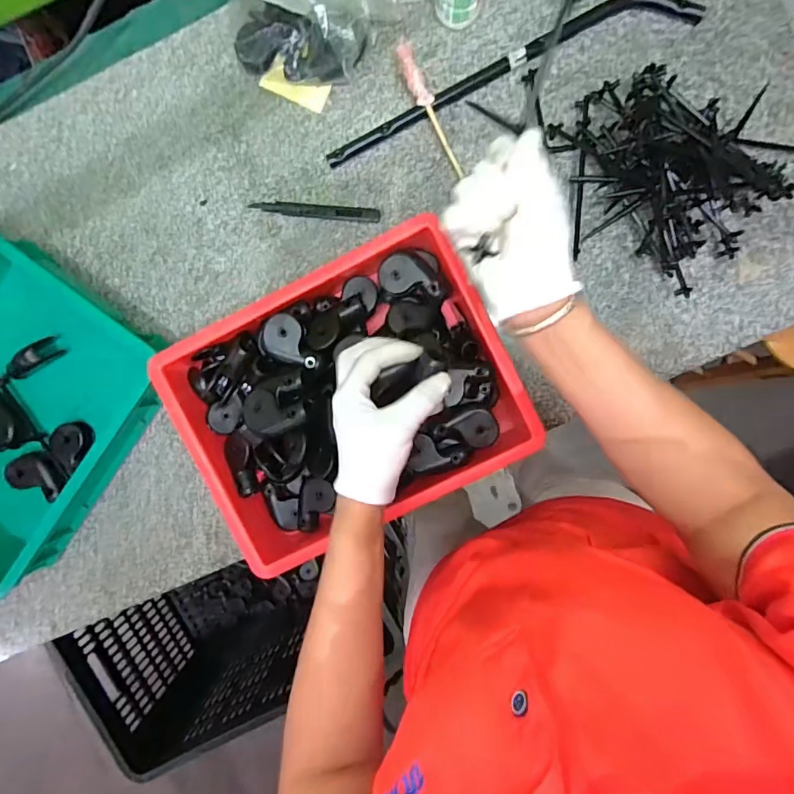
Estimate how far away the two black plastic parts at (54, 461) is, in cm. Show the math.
Edges: (72, 421), (25, 490)
Real size parallel to the image plane ≈ 10.3 cm
Size in pixels = √((72 − 25)² + (490 − 421)²) = 83 px
Focal length ≈ 490 px
Depth = focal length × real size / size in pixels = 490 × 10.3 / 83 = 60.8 cm
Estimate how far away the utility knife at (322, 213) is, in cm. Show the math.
Edges: (248, 206), (381, 216)
Real size parallel to the image plane ≈ 15.6 cm
Size in pixels = √((381 − 248)² + (216 − 206)²) = 133 px
Depth = focal length × real size / size in pixels = 490 × 15.6 / 133 = 57.5 cm
